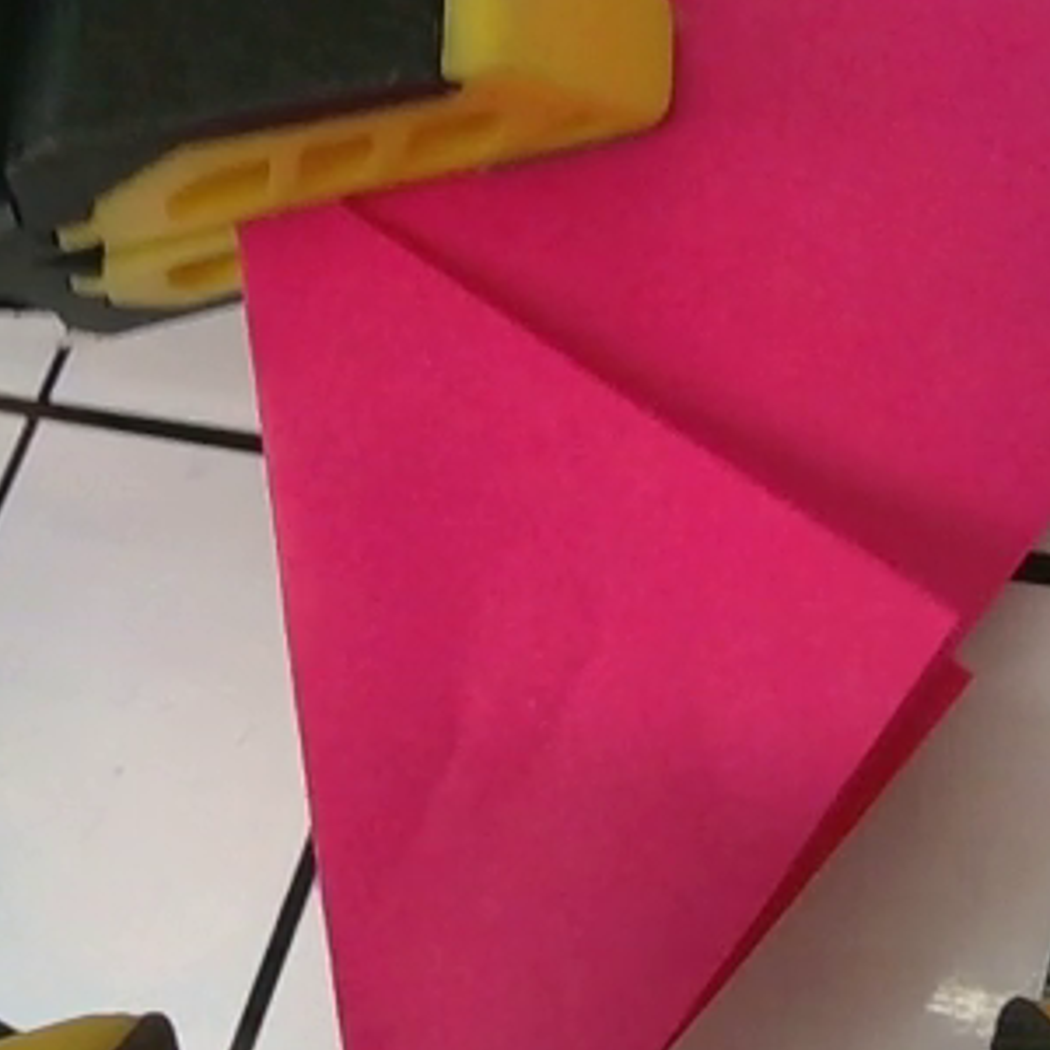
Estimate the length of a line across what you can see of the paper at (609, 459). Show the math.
Physical span: about 8.9 cm
Opposite edges: (266, 225), (954, 695)
Apparent span = sqrt((954 - 266)^2 + (695 - 225)^2) = 833 px
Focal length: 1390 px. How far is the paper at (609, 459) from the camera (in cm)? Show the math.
Depth = focal length * physical span / apparent span = 1390 * 8.9 / 833 = 14.9 cm
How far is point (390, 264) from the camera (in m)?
0.140
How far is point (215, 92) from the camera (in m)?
0.112
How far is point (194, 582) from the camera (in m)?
0.224
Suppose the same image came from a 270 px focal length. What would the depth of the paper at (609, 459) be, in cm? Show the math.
Depth = focal length * physical span / apparent span = 270 * 8.9 / 833 = 2.9 cm
